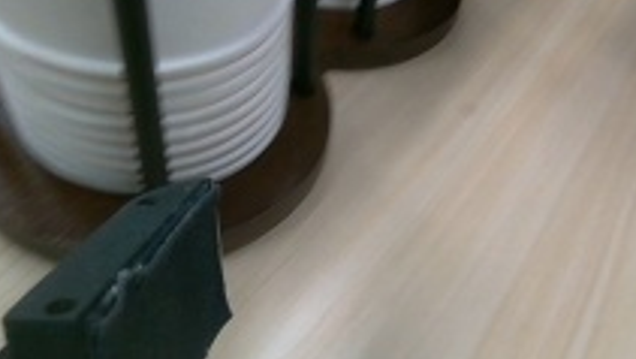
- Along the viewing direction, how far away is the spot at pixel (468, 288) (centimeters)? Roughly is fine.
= 18
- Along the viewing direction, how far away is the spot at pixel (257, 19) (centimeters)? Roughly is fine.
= 16
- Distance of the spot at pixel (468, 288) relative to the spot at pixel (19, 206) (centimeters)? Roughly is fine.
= 12
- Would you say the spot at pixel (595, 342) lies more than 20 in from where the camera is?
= no
